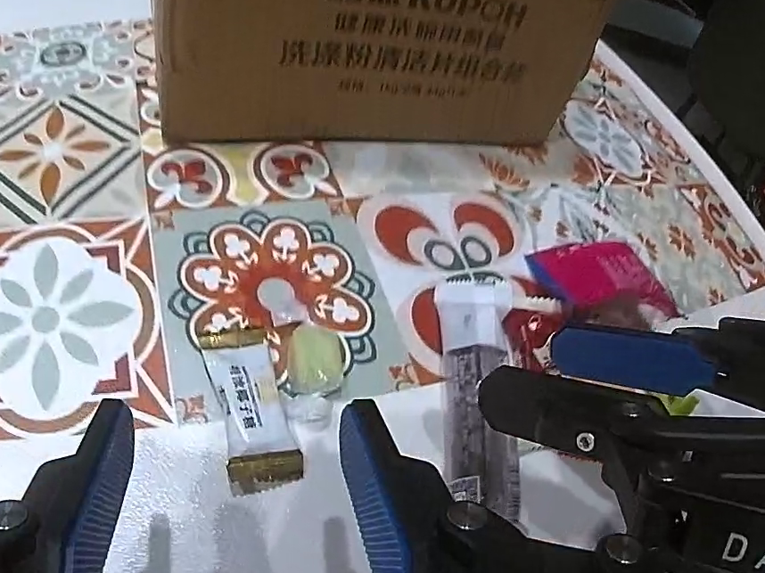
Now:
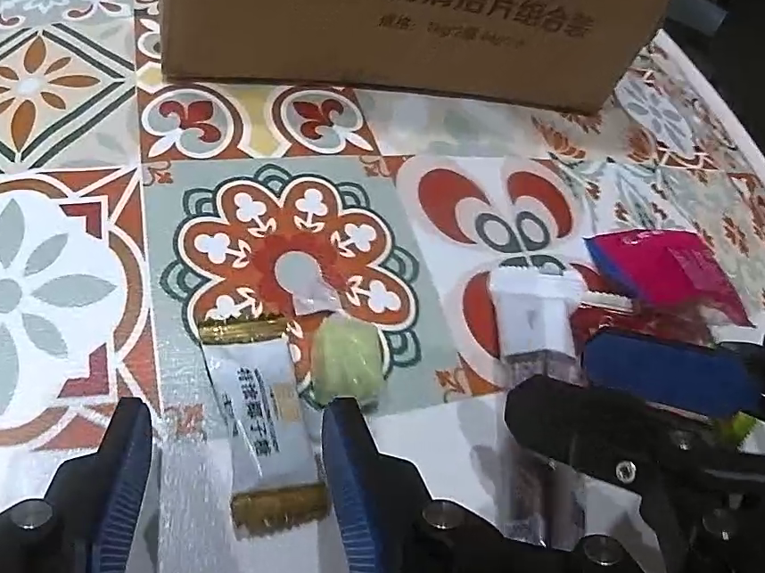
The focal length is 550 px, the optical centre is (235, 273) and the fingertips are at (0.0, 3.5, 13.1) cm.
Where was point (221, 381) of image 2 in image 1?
[217, 376]
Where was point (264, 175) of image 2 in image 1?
[247, 219]
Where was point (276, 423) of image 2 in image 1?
[260, 405]
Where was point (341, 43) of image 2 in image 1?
[307, 106]
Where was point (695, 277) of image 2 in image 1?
[618, 279]
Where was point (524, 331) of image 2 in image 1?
[461, 331]
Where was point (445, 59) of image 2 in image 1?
[397, 112]
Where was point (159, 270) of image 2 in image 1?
[166, 296]
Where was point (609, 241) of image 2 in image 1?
[546, 255]
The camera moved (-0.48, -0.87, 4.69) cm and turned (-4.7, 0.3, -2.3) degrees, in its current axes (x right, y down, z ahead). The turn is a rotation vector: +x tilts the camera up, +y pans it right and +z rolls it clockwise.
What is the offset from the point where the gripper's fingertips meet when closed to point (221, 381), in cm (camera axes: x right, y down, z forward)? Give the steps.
Same point in image 1: (217, 376)
Lens distortion: small
With the camera's turn undone = (217, 376) rotated by (4.7, -0.3, 2.3) degrees = (211, 329)
Parallax in y = 329 − 381 = -52 px
Pixels from centre = 329 − 273 = 56 px
Depth = (focal length × move down − pixels from centre × move ahead) ÷ parallax = (550 × (-0.87) − 56 × 4.69) ÷ (-52) = (-478.5 − 262.64) ÷ (-52) = -741.14 ÷ (-52) = 14.3 cm
Right of the camera = (x − centre x) × depth ÷ focal length = (221 − 235) × 14.3 ÷ 550 = -0.4 cm
Down from the camera = (y − centre y) × depth ÷ focal length = (381 − 273) × 14.3 ÷ 550 = 2.8 cm
Offset = (right, down, depth) − fingertips = (-0.4, 2.8, 14.3) − (0.0, 3.5, 13.1) = (-0.4, -0.7, 1.2) cm
Is that point where the fingertips would close? maybe
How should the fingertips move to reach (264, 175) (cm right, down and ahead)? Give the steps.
Same point in image 1: (247, 219)
Lens distortion: small
With the camera's turn undone = (247, 219) rotated by (4.7, -0.3, 2.3) degrees = (247, 173)
Parallax in x = 247 − 264 = -17 px
Pixels from centre = 247 − 235 = 12 px
Depth = (focal length × move right − pixels from centre × move ahead) ÷ parallax = (550 × (-0.48) − 12 × 4.69) ÷ (-17) = (-264 − 56.28) ÷ (-17) = -320.28 ÷ (-17) = 18.8 cm
Right of the camera = (x − centre x) × depth ÷ focal length = (264 − 235) × 18.8 ÷ 550 = 1.0 cm
Down from the camera = (y − centre y) × depth ÷ focal length = (175 − 273) × 18.8 ÷ 550 = -3.3 cm
Offset = (right, down, depth) − fingertips = (1.0, -3.3, 18.8) − (0.0, 3.5, 13.1) = (1.0, -6.8, 5.7) cm
Is that point where the fingertips would close? no
